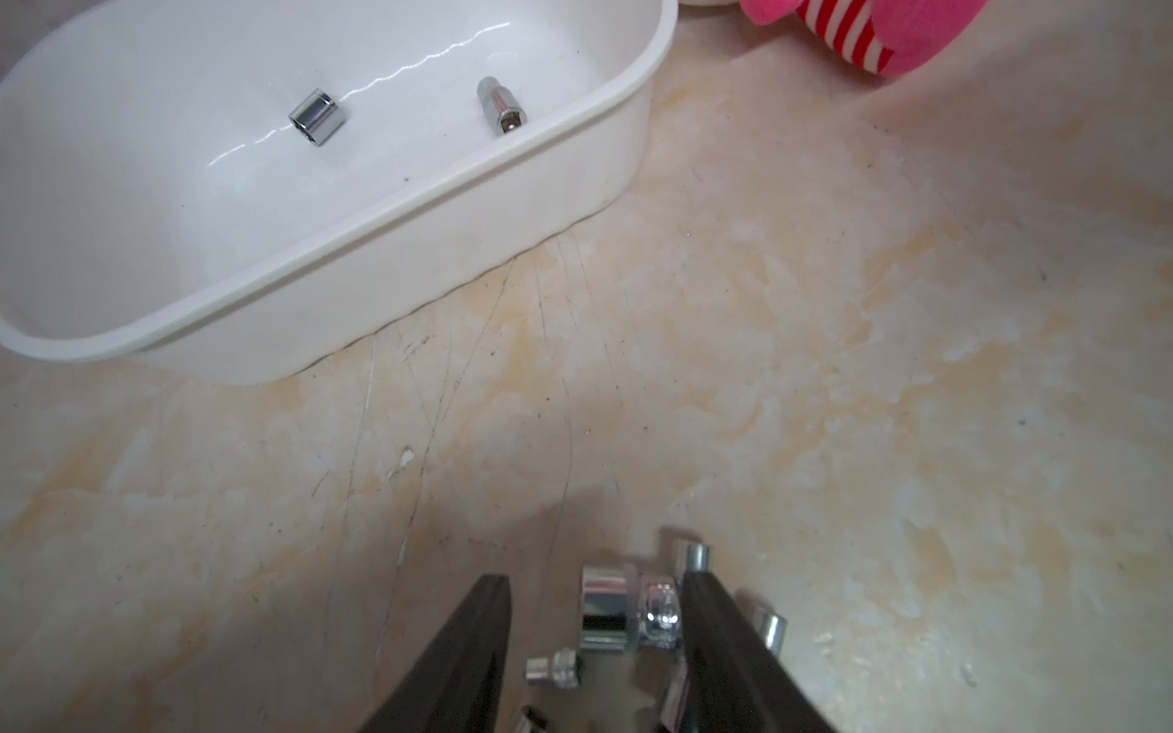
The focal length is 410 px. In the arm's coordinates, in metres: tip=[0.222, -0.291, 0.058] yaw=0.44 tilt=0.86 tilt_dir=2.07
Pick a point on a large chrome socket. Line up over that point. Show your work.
Large chrome socket: at (608, 609)
Spot straight below the gripper: (600, 582)
Error right in the picture ≈ 0.002 m
Error up in the picture ≈ -0.007 m
Picture right, in the arm's axes = (cos(yaw), sin(yaw)) = (cos(0.44), sin(0.44)) = (0.905, 0.426)
Picture up, in the arm's axes = (-sin(yaw), cos(yaw)) = (-0.426, 0.905)
Move = error right · picture right + error up · picture up = 0.002 · (0.905, 0.426) + (-0.007) · (-0.426, 0.905) = (0.005, -0.005) m
Goal = tip + move = (0.222, -0.291) + (0.005, -0.005) = (0.227, -0.296) m
Distance to move = √(0.005² + (-0.005)²) = 0.007 m
Lined up before the move (within 0.02 m)? 0.007 < 0.02, so yes
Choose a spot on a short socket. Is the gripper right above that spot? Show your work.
Short socket: at (318, 118)
Spot straight below the gripper: (600, 582)
Error right in the picture ≈ -0.143 m
Error up in the picture ≈ 0.202 m
Picture right, in the arm's axes = (cos(yaw), sin(yaw)) = (cos(0.44), sin(0.44)) = (0.905, 0.426)
Picture up, in the arm's axes = (-sin(yaw), cos(yaw)) = (-0.426, 0.905)
Move = error right · picture right + error up · picture up = -0.143 · (0.905, 0.426) + 0.202 · (-0.426, 0.905) = (-0.215, 0.122) m
Goal = tip + move = (0.222, -0.291) + (-0.215, 0.122) = (0.007, -0.169) m
Distance to move = √((-0.215)² + 0.122²) = 0.247 m
Lined up (within 0.02 m)? 0.247 ≥ 0.02, so no
